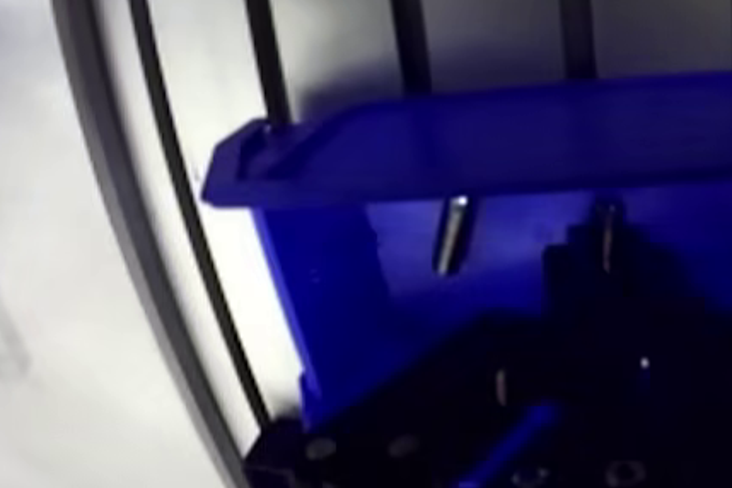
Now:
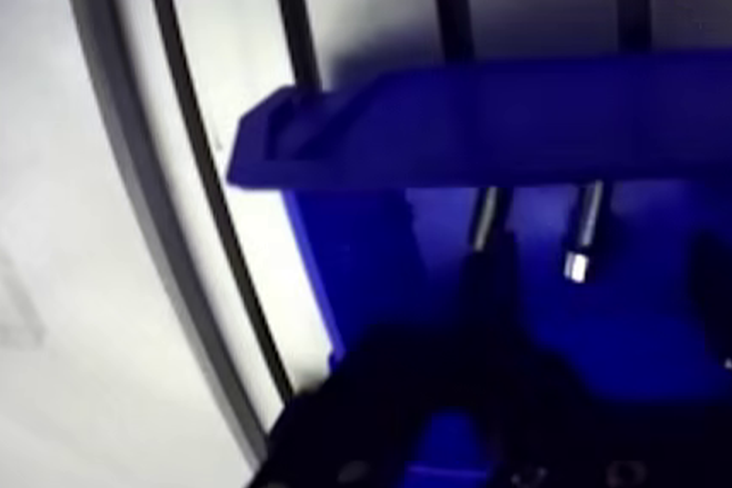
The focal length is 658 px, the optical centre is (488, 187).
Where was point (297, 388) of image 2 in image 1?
[273, 413]
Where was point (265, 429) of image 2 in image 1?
[241, 454]
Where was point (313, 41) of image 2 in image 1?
[283, 76]
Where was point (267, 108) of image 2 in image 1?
[240, 136]
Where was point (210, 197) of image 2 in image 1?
[188, 224]
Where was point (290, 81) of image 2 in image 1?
[263, 114]
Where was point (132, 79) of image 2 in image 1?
[115, 113]
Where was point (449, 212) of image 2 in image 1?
[413, 239]
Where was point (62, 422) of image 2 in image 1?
[45, 451]
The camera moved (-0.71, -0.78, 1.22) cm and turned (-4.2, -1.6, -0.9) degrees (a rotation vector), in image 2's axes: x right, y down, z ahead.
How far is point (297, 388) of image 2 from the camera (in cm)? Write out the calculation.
Match in image 1: (273, 413)
Lens distortion: too large to triangulate
Depth by eye ≈ 27.1 cm
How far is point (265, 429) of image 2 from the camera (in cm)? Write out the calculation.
Match in image 1: (241, 454)
Lens distortion: too large to triangulate
Depth by eye ≈ 29.1 cm
